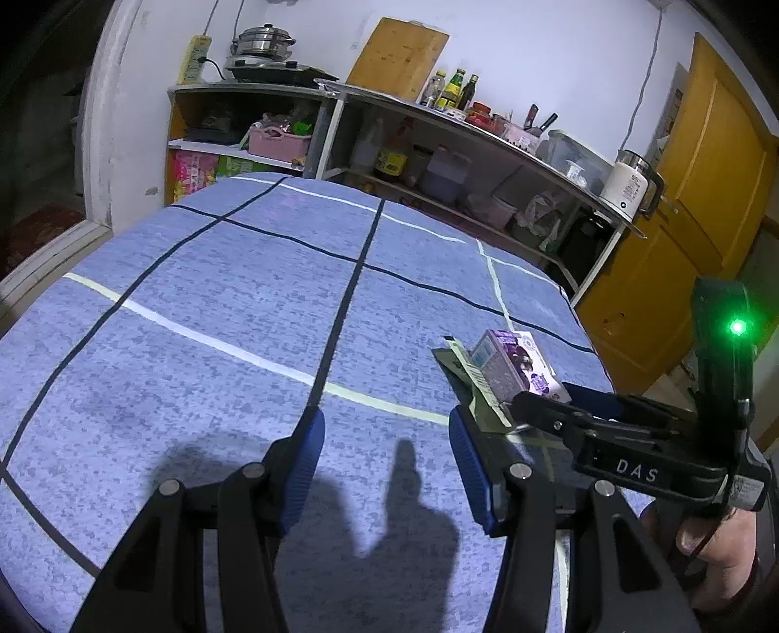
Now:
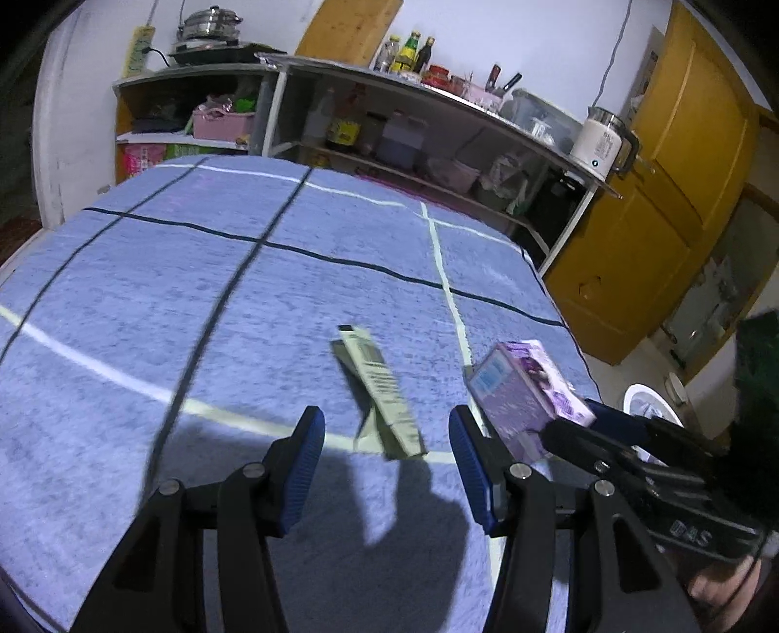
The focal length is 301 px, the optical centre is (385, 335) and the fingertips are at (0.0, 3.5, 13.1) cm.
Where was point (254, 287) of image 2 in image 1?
[367, 300]
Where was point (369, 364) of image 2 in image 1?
[468, 365]
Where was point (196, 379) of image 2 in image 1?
[333, 367]
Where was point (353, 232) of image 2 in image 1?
[430, 263]
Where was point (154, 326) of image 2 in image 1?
[284, 322]
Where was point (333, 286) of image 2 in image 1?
[427, 306]
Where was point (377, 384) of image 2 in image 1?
[477, 380]
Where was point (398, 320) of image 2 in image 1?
[477, 338]
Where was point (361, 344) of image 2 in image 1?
[461, 351]
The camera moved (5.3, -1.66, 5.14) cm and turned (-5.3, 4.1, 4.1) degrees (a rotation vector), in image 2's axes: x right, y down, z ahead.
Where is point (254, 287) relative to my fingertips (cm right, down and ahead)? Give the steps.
In image 1: (367, 300)
Lens distortion: too large to triangulate
Depth by eye: about 18.9 cm
Right of the camera: about -8.9 cm
Down from the camera: about -3.2 cm
Offset = (right, down, depth) - fingertips = (-8.9, -3.2, 18.9) - (0.0, 3.5, 13.1) = (-8.9, -6.7, 5.8) cm
Between the fingers? no
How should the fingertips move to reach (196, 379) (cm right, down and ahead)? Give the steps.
In image 1: (333, 367)
Lens distortion: too large to triangulate
Depth by eye: about 13.2 cm
Right of the camera: about -9.8 cm
Down from the camera: about 2.3 cm
Offset = (right, down, depth) - fingertips = (-9.8, 2.3, 13.2) - (0.0, 3.5, 13.1) = (-9.8, -1.2, 0.1) cm
Between the fingers? no
